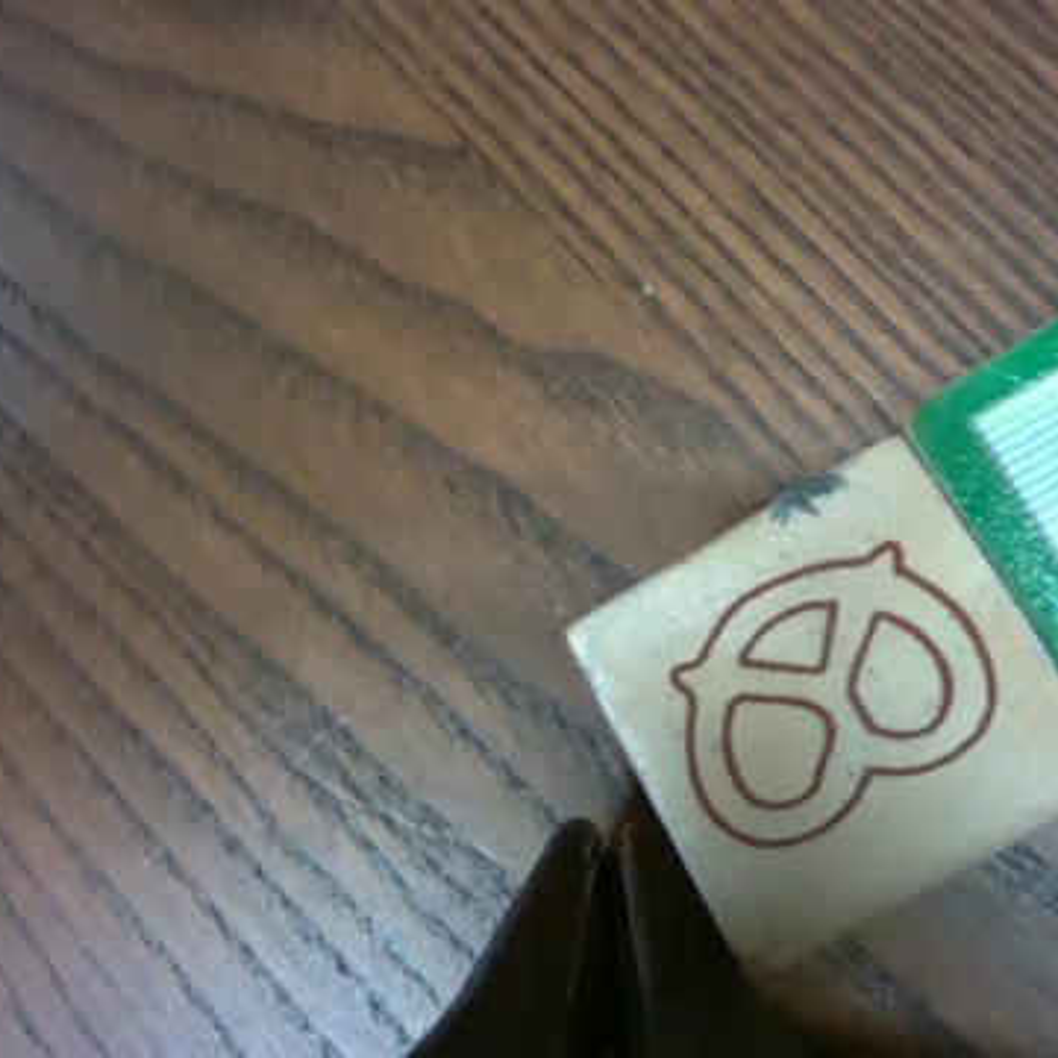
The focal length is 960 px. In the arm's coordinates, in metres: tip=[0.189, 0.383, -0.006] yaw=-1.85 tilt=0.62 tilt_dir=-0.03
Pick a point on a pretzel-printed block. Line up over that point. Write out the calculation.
Pretzel-printed block: at (836, 706)
Going straight down, the gripper lands at: (612, 865)
Gap right in the image ≈ 0.022 m
Gap up in the image ≈ 0.018 m
Image right, in the arm's axes = (cos(yaw), sin(yaw)) = (cos(-1.85), sin(-1.85)) = (-0.276, -0.961)
Image up, in the arm's axes = (-sin(yaw), cos(yaw)) = (0.961, -0.276)
Move = gap right * image right + gap up * image up = 0.022 * (-0.276, -0.961) + 0.018 * (0.961, -0.276) = (0.011, -0.026) m
Goal = tip + move = (0.189, 0.383) + (0.011, -0.026) = (0.200, 0.357) m
Length of the move = sqrt(0.011^2 + (-0.026)^2) = 0.028 m
Lined up already (within 0.02 m)? 0.028 >= 0.02, so no
